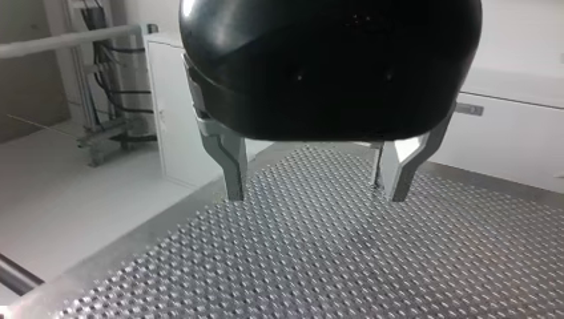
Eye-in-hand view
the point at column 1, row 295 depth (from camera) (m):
1.4
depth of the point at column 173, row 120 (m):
1.9
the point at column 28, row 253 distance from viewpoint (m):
1.6
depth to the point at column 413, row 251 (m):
0.6
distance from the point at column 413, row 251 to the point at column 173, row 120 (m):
1.5
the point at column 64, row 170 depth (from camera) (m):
2.2
